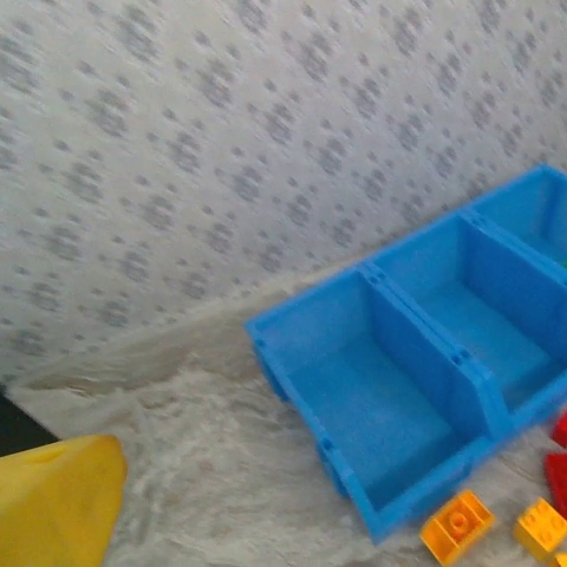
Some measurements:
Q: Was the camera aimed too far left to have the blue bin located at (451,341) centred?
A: Yes
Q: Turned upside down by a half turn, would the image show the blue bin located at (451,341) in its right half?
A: No
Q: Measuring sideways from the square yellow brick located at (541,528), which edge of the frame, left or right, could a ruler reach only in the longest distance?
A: Left
